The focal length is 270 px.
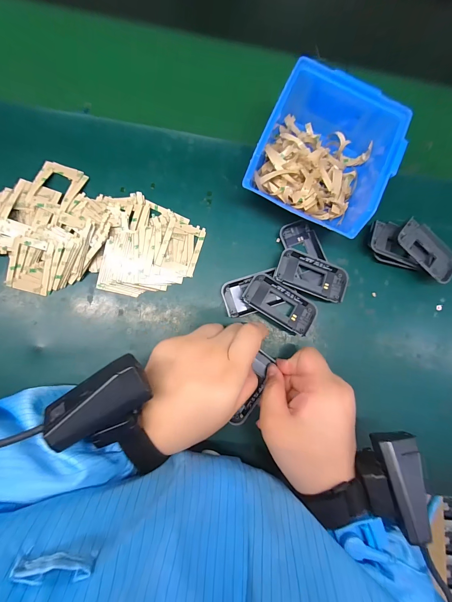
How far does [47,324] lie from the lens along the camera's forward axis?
26.8 cm

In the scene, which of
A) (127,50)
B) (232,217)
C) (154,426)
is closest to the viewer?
(154,426)

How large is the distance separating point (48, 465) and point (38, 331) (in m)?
0.136

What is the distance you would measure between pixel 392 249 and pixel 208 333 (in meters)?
0.233

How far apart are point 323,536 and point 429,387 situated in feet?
0.655

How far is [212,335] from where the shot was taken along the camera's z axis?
0.237 m

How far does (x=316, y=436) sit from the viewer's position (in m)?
0.216

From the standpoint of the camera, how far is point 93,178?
0.935 ft

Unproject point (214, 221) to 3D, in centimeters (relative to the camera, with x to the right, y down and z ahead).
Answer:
(-1.2, -8.6, 29.5)

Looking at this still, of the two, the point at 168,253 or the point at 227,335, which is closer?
the point at 227,335

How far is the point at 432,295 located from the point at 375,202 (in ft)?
0.478

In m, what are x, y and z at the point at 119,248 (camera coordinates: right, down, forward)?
(-0.104, -0.051, 0.268)

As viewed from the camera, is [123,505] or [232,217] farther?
[232,217]

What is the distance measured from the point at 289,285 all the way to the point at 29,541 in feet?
0.847

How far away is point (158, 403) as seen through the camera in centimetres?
21.4

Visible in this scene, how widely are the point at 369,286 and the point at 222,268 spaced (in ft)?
0.538

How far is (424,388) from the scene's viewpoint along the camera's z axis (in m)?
0.304

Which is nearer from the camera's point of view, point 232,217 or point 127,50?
point 232,217

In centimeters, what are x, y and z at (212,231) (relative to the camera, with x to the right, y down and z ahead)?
(-1.5, -7.5, 29.3)

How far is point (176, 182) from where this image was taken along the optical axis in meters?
0.293

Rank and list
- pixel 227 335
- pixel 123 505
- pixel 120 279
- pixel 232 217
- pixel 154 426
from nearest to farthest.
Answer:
pixel 123 505 → pixel 154 426 → pixel 227 335 → pixel 120 279 → pixel 232 217

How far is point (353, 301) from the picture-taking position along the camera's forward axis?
304 mm

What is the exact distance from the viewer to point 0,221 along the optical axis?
259 mm
